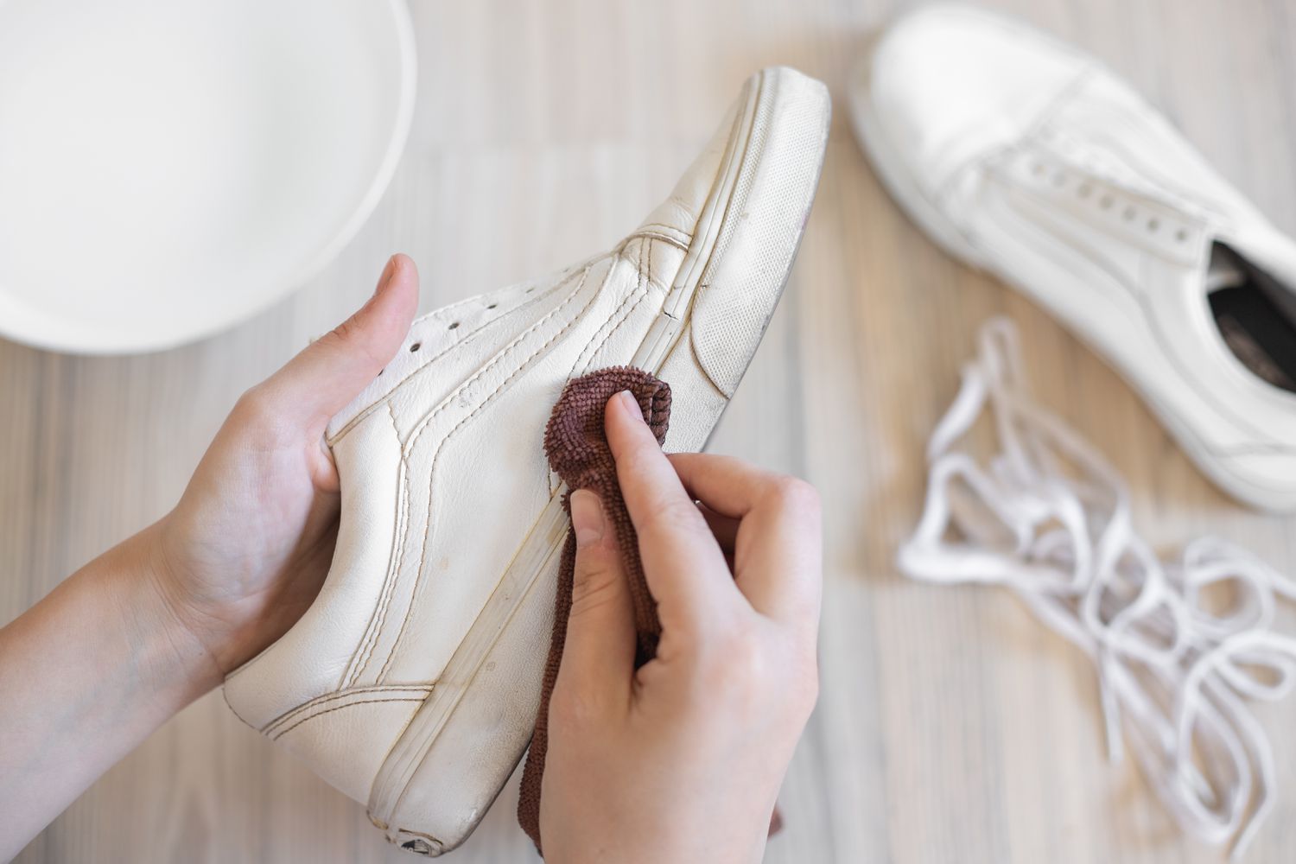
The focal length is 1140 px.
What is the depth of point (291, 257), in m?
0.420
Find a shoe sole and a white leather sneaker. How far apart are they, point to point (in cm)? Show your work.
Shoe sole: pixel (524, 594), depth ≈ 34.0 cm
White leather sneaker: pixel (490, 490), depth ≈ 34.5 cm
Offset across the image ≈ 3.2 cm
Depth offset = 34.5 - 34.0 = 0.5 cm
Distance = √(offset across the image² + depth offset²) = √(3.2² + 0.5²) = 3.2 cm
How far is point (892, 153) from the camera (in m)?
0.469
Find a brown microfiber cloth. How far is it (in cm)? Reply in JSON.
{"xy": [595, 475], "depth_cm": 32.1}
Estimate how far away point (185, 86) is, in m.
0.434
